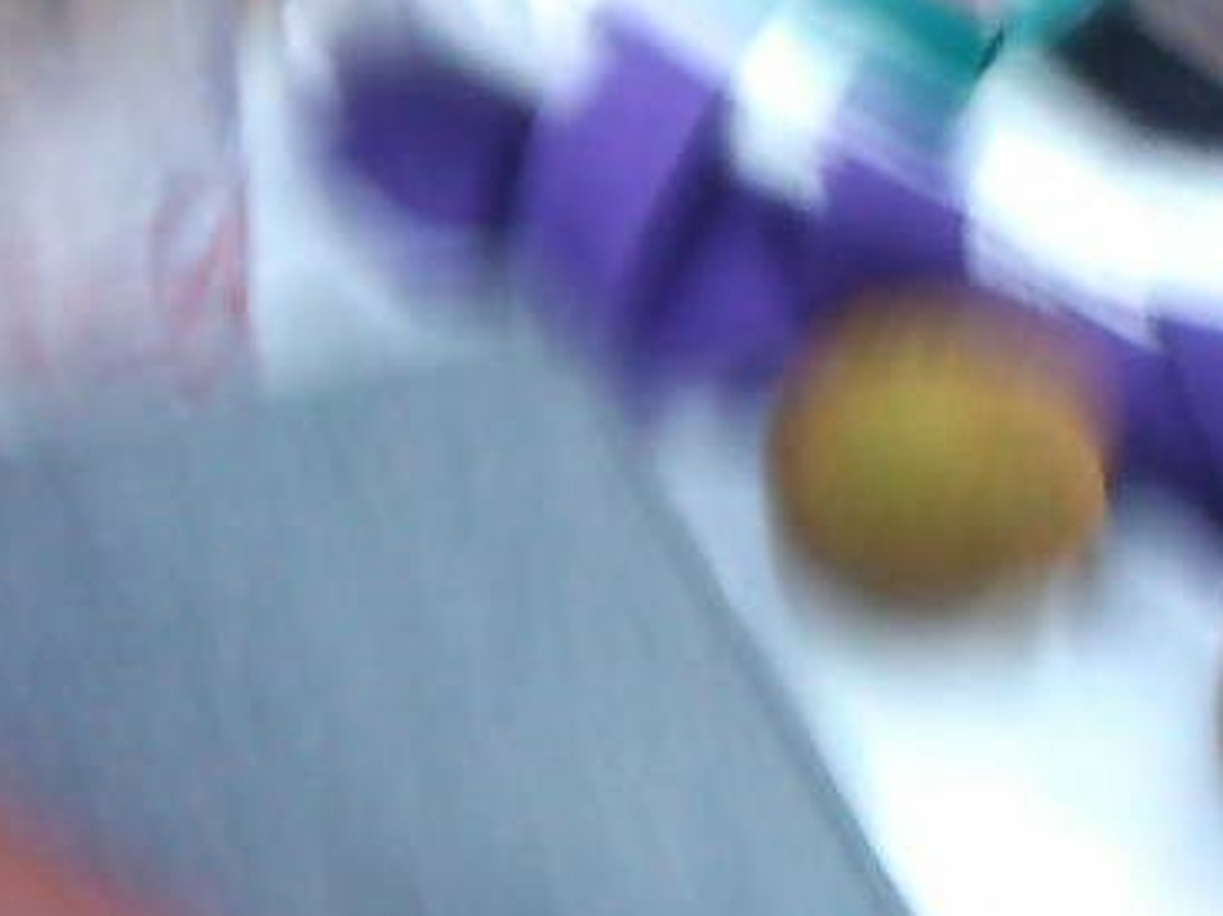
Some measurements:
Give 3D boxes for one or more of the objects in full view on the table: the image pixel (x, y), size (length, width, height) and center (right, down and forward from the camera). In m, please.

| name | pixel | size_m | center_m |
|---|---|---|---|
| brown kiwi fruit | [931, 451] | [0.073, 0.059, 0.050] | [0.063, 0.000, 0.313] |

